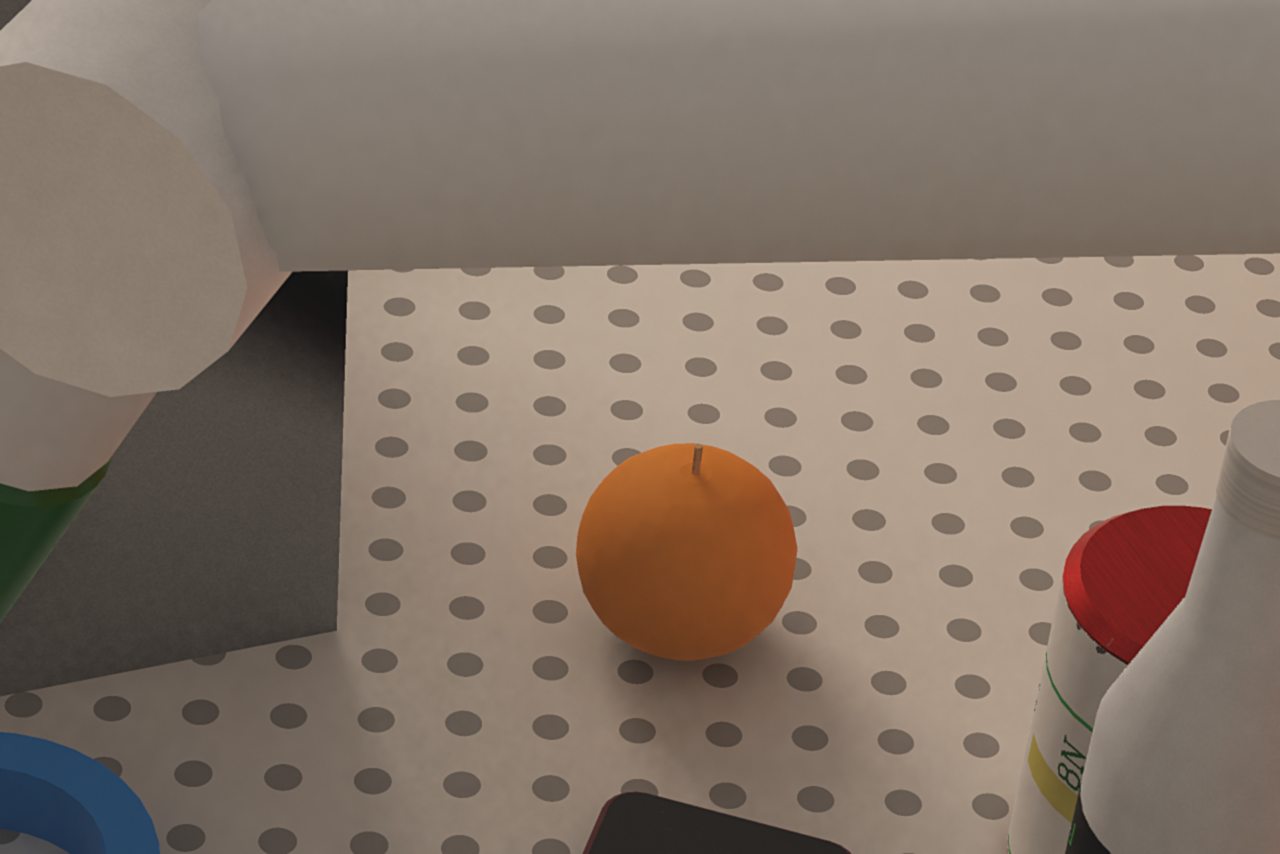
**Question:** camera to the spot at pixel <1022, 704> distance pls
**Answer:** Estimated at 39.9 inches.

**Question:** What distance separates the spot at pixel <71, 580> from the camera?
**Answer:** It's 37.9 inches away.

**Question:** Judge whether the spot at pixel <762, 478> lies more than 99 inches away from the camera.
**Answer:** no

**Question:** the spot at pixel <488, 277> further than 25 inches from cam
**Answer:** yes

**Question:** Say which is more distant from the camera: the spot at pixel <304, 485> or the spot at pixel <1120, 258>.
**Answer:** the spot at pixel <1120, 258>

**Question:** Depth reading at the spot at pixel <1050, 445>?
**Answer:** 44.0 inches or so.

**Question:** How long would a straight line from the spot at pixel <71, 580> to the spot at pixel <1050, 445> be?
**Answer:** Approximately 13.5 inches.

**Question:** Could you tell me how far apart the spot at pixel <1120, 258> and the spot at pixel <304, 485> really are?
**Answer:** Around 14.5 inches.

